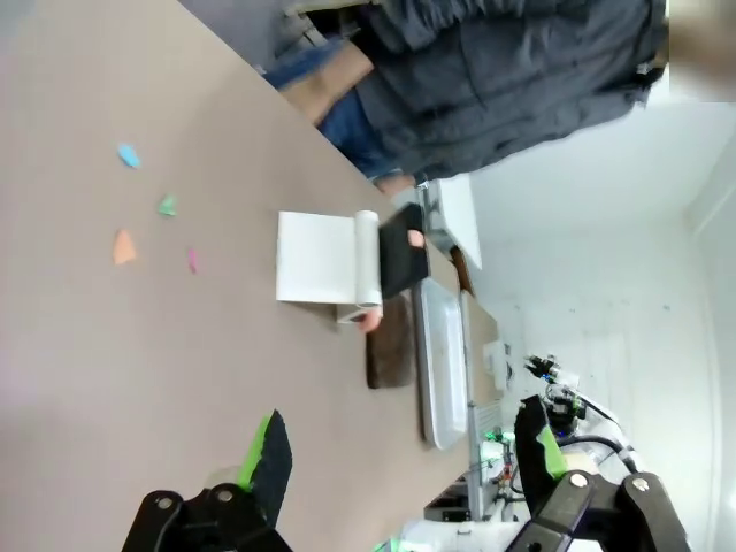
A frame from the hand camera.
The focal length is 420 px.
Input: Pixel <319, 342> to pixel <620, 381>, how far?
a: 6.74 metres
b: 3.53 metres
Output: b: 3.53 metres
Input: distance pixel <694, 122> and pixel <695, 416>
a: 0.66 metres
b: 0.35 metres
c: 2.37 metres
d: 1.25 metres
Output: c: 2.37 metres
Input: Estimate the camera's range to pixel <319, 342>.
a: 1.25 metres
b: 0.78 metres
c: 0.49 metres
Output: c: 0.49 metres
